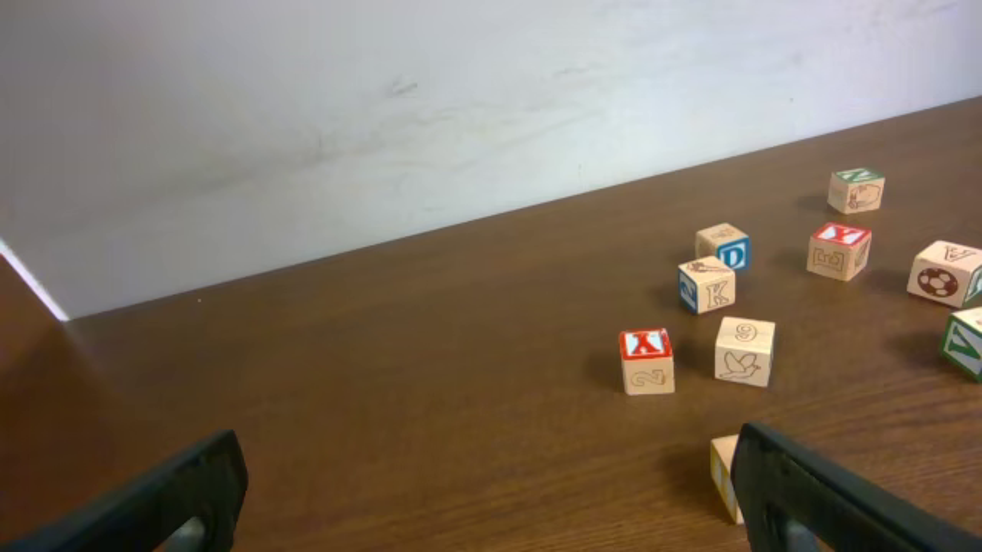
[request] Turn the photo upside down with a half-turn. Is the red-faced cube located at (x=646, y=358) then to the left or right of the pale block located at (x=945, y=270)?
[reply] Right.
[request] If someone blew on the red-faced cube located at (x=646, y=358) from the side facing away from the middle of the photo, which way would it drift in the image, left or right?
[reply] Left.
[request] If someone viewed this photo upside down, would the red-faced cube located at (x=646, y=358) look lower than the pale block located at (x=945, y=270) to them?
[reply] No.
[request] Starting at the middle of the photo, does the path to the pale block located at (x=945, y=270) head towards or away from the left border?
[reply] Away from.
